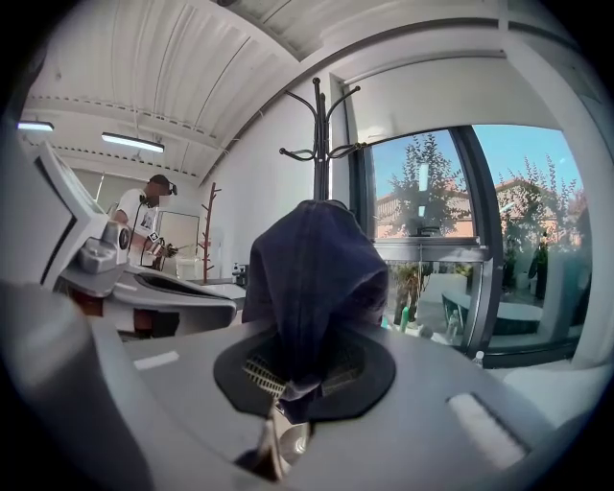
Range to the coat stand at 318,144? 0.433 m
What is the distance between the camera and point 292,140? 0.977 m
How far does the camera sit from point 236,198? 1.486 m
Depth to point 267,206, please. 1.064 m
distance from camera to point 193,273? 1.624 m
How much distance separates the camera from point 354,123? 0.850 m
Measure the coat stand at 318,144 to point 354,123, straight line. 0.743 m
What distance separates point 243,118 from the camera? 1.618 m
